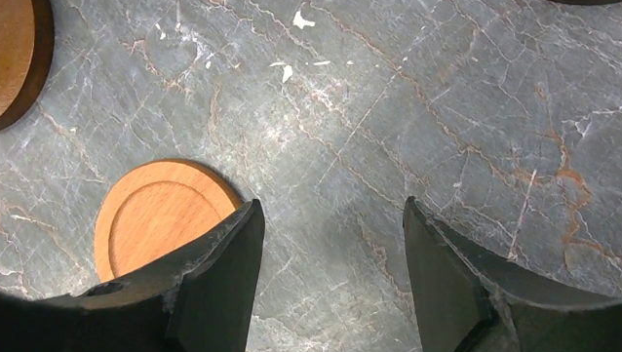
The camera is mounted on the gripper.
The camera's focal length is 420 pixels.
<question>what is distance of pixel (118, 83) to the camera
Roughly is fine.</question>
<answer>23 cm.</answer>
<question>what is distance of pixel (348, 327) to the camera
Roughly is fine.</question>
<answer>19 cm.</answer>
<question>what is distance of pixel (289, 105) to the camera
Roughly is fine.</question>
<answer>20 cm.</answer>
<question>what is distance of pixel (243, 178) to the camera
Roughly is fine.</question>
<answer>21 cm.</answer>
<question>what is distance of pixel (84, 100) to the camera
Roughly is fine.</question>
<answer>24 cm.</answer>
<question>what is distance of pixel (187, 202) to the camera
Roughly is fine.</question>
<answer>21 cm.</answer>
